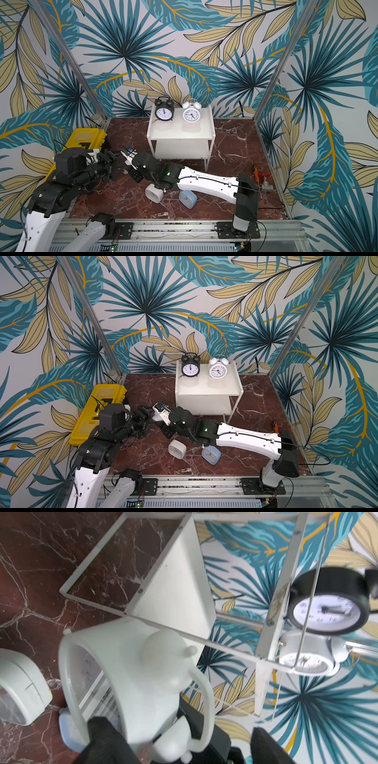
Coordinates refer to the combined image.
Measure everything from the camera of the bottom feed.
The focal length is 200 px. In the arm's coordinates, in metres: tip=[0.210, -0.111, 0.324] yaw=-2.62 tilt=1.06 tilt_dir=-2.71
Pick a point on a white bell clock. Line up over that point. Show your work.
White bell clock: at (137, 668)
Where the gripper would land: (135, 710)
Error right in the picture ~ 0.013 m
Error up in the picture ~ 0.013 m
Picture right, in the arm's axes = (cos(yaw), sin(yaw)) = (cos(-2.62), sin(-2.62)) = (-0.867, -0.498)
Picture up, in the arm's axes = (-sin(yaw), cos(yaw)) = (0.498, -0.867)
Move = error right * picture right + error up * picture up = 0.013 * (-0.867, -0.498) + 0.013 * (0.498, -0.867) = (-0.005, -0.018) m
Target = tip + move = (0.210, -0.111) + (-0.005, -0.018) = (0.205, -0.129) m
Distance to move = sqrt((-0.005)**2 + (-0.018)**2) = 0.019 m
Lined up to begin with (within 0.02 m)? 0.019 < 0.02, so yes
